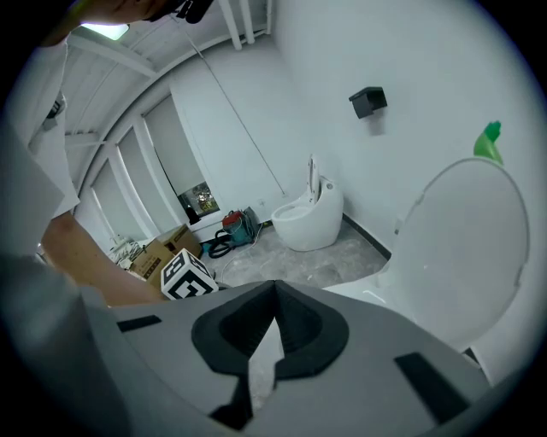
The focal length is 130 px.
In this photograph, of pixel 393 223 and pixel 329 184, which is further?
pixel 329 184

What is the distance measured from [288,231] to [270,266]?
1.304 feet

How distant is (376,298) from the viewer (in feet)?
1.024

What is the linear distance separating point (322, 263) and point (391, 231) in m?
0.584

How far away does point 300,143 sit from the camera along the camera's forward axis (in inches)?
57.89

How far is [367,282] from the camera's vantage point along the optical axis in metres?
0.377

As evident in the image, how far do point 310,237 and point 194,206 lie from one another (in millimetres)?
1999

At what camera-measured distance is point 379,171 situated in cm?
65.7

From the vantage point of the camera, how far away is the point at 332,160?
48.22 inches

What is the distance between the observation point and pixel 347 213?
1332mm

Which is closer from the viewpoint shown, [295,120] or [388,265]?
[388,265]

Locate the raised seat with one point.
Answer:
(469, 247)

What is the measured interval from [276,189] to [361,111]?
4.397 feet

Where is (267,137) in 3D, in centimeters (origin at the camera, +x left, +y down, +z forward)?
(9.8, -98.1, 145.0)

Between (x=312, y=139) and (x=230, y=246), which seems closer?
(x=312, y=139)

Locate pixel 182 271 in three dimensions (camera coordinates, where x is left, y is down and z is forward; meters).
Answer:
(0.136, 0.081, 0.158)

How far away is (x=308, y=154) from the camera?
1.527 meters

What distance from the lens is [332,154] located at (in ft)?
3.931
